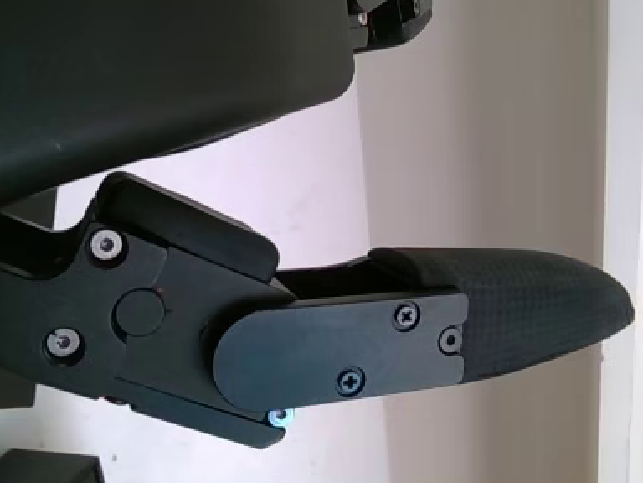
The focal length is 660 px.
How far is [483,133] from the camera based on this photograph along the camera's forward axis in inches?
16.77

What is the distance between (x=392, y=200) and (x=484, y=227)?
6.4 cm

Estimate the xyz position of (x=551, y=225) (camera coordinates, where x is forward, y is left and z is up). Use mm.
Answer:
(425, -147, 10)

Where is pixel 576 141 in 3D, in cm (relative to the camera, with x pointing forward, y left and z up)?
(40.2, -15.4, 6.0)

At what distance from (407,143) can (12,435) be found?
1.051ft

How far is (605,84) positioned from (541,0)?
6.5 cm

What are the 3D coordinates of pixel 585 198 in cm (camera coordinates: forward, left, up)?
(40.7, -16.1, 2.6)

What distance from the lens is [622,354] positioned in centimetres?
40.0

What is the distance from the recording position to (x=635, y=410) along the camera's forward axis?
1.463 ft

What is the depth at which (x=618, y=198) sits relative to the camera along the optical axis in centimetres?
37.8

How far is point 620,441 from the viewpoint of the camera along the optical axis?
416mm

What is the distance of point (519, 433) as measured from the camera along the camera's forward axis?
458 mm

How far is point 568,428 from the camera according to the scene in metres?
0.439

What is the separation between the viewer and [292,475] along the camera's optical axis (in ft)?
1.134

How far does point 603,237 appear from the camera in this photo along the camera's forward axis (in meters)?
0.394
